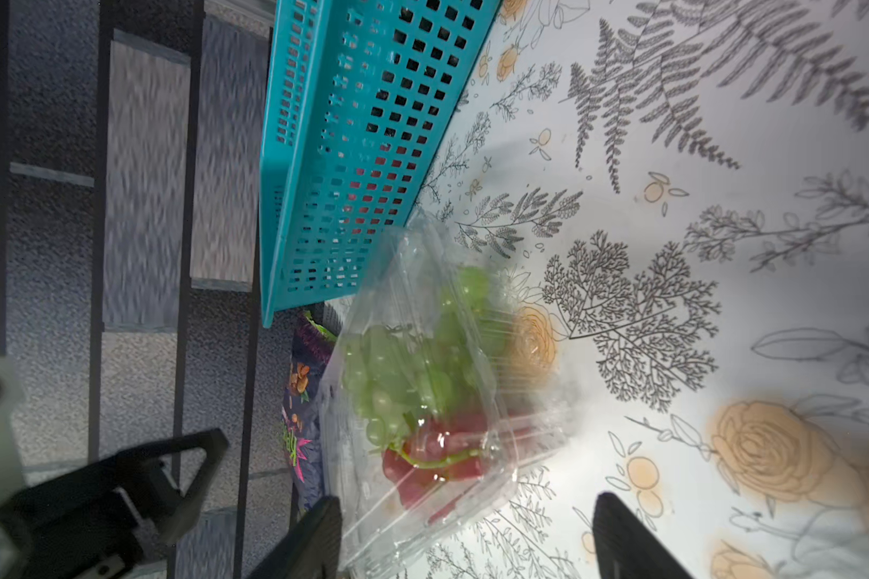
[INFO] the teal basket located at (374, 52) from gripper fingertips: 23 cm.
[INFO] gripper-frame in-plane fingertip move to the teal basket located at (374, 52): 5 cm to the left; 12 cm up.
